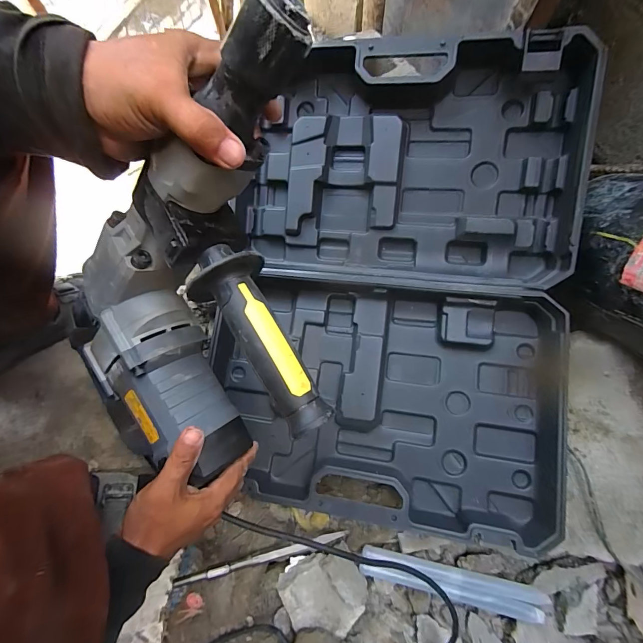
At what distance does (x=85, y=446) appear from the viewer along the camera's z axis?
19.82 inches

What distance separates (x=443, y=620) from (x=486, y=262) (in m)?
0.598

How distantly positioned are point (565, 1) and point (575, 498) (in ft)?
2.851

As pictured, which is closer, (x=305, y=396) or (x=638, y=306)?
(x=305, y=396)

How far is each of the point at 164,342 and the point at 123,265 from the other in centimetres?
8.1

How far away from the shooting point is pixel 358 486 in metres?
0.619

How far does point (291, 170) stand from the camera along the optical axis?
1.983 ft

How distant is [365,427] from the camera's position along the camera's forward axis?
556mm

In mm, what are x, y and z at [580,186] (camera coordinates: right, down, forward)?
(380, -198, 519)

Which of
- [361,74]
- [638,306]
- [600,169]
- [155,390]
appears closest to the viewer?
[155,390]

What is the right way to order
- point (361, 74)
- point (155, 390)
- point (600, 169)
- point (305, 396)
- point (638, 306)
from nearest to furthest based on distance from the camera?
point (305, 396), point (155, 390), point (638, 306), point (361, 74), point (600, 169)

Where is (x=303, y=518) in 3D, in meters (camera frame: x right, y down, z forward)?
(-0.032, 0.353, 0.633)

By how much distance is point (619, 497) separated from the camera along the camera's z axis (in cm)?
55.6

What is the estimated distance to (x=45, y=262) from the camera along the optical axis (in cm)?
45.2

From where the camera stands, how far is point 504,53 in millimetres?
530

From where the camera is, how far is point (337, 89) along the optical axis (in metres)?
0.600

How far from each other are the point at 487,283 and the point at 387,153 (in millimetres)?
260

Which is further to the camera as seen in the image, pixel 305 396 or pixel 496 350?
pixel 496 350

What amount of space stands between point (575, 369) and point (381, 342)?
32.7 cm

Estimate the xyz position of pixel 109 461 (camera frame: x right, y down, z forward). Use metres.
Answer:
(-0.298, 0.196, 0.496)

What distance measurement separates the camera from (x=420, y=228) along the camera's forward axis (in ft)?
1.939

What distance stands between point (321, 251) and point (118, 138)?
42.5cm

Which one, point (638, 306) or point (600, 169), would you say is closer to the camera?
point (638, 306)
